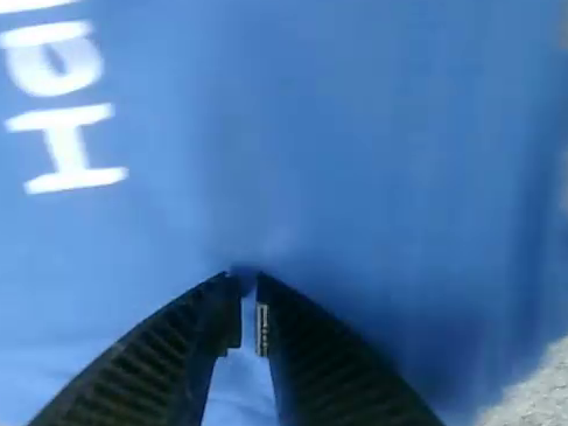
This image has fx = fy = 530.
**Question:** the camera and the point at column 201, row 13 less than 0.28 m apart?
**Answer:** yes

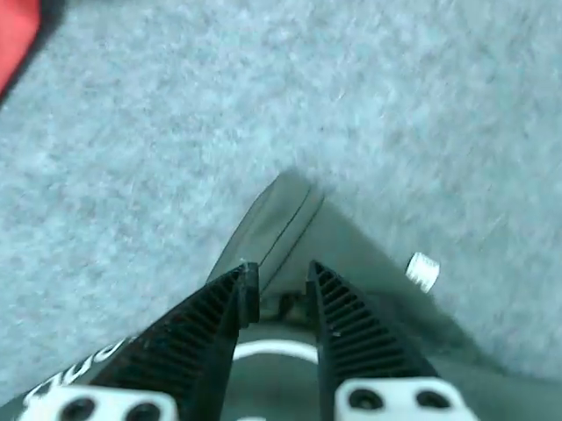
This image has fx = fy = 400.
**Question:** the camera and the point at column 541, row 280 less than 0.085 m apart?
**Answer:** no

